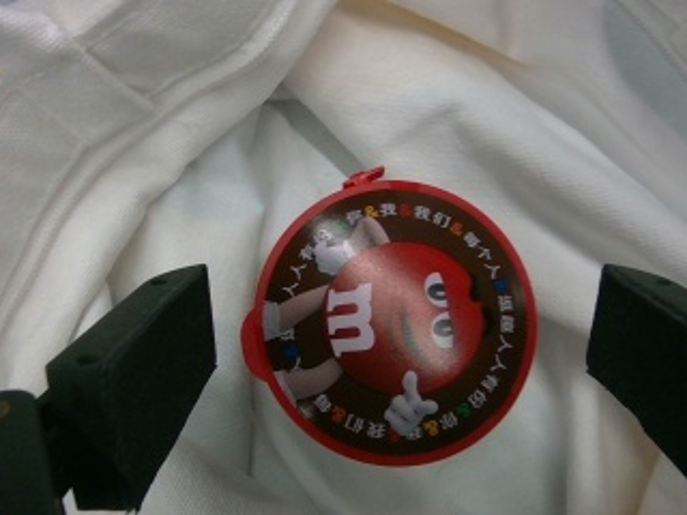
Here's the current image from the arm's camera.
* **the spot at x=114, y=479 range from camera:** 6.6 centimetres
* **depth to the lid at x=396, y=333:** 10.0 centimetres
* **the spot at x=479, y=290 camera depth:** 10.3 centimetres
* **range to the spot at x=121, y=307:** 8.0 centimetres
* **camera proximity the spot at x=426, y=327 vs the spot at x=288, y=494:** the spot at x=426, y=327
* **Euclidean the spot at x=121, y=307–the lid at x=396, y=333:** 5.3 centimetres
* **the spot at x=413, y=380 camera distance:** 9.9 centimetres
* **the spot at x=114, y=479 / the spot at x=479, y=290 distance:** 7.7 centimetres
